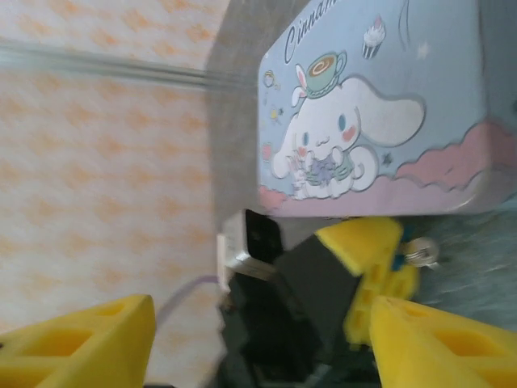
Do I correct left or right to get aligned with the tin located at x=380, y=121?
right
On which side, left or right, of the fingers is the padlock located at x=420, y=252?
right
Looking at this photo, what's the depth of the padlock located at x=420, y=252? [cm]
15.8
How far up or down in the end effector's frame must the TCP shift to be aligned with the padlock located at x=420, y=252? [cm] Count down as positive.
2.4
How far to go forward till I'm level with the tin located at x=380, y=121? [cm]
6.5
